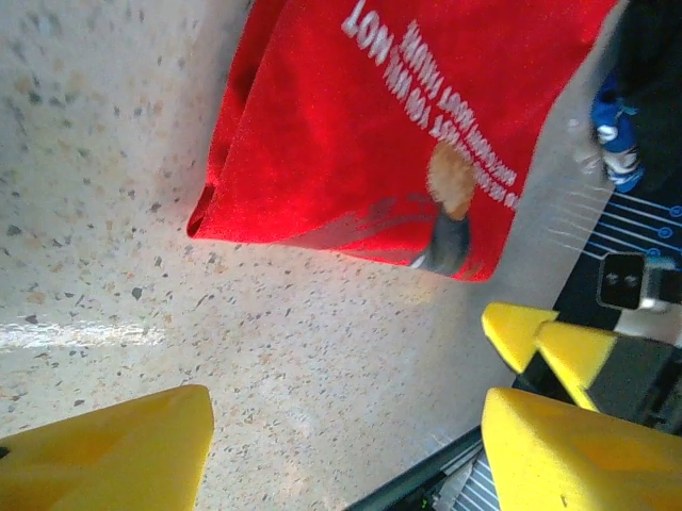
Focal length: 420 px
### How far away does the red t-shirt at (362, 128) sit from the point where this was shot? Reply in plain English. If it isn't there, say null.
The distance between the lens and the red t-shirt at (362, 128) is 14.1 centimeters.

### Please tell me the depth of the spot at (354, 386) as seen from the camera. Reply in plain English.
Along the camera's viewing axis, the spot at (354, 386) is 27.0 centimeters out.

